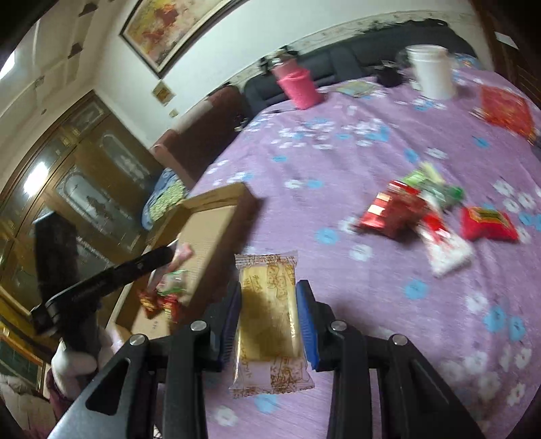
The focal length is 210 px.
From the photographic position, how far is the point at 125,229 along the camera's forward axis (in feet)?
8.961

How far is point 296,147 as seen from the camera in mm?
372

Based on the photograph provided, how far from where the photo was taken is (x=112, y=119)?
2.320 m

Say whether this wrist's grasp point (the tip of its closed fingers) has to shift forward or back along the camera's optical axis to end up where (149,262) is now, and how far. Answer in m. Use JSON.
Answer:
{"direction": "forward", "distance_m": 0.055}

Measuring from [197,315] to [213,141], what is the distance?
61.05 inches

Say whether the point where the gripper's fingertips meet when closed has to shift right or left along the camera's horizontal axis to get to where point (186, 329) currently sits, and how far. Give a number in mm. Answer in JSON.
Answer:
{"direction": "left", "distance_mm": 34}

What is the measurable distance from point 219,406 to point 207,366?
15.3 centimetres

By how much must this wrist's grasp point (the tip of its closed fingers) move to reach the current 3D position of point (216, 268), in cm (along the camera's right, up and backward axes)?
(-6.5, -0.9, -12.8)

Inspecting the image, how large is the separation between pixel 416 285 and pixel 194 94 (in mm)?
2516

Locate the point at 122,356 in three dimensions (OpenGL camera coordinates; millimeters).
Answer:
(-53, -46, -53)

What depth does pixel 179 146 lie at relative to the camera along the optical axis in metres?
1.287

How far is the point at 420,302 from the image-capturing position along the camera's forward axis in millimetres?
124

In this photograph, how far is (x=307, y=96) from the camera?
0.461 metres

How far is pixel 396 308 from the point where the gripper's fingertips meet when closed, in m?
0.105

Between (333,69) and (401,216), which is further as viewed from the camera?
(333,69)

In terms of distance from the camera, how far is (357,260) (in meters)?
0.181

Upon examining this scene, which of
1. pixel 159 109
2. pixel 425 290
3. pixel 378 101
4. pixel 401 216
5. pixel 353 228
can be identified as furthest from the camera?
pixel 159 109

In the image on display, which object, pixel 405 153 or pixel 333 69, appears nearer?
pixel 405 153

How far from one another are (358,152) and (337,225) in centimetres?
13.1

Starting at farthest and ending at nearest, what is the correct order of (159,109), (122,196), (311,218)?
(122,196) > (159,109) > (311,218)

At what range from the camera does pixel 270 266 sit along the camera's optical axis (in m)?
0.131

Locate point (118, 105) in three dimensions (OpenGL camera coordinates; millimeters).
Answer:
(-2389, 2069, -2258)

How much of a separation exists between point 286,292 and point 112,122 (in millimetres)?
3829

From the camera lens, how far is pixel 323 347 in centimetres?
7.0

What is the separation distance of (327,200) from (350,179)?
0.042 m

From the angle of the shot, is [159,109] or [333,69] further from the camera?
[159,109]

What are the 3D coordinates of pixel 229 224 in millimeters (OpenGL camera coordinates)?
(-49, 12, -278)
